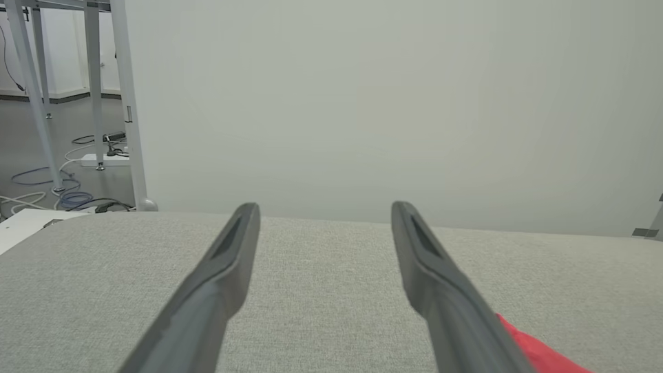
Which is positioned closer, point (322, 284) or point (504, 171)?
point (322, 284)

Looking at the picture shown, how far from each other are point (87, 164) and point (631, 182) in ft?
6.627

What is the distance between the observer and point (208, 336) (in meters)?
0.068

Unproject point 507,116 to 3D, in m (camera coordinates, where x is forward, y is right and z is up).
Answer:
(0.683, 0.347, 0.139)

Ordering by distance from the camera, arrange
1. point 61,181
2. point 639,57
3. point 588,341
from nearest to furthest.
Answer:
1. point 588,341
2. point 639,57
3. point 61,181

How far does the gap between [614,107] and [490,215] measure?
31.3 cm

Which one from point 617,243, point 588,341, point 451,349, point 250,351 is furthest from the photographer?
point 617,243

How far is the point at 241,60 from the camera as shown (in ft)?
2.088

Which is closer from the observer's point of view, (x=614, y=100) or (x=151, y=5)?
(x=151, y=5)

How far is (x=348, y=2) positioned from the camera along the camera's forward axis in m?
0.599

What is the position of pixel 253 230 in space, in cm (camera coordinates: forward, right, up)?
(9.4, -2.2, -1.2)

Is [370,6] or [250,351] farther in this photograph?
[370,6]

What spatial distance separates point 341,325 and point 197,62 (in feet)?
1.842

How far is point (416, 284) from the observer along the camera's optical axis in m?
0.083

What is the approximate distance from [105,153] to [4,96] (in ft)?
5.741

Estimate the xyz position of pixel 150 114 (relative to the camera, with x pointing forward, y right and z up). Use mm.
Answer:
(681, -379, 152)

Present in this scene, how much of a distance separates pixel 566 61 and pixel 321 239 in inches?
22.70

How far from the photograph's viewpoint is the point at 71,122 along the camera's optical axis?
2.239 m

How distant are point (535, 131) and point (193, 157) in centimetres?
71.5

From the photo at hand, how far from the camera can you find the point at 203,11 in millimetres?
601

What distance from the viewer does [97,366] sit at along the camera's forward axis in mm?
247

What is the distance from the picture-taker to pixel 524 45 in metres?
0.630

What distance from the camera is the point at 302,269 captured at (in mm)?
383
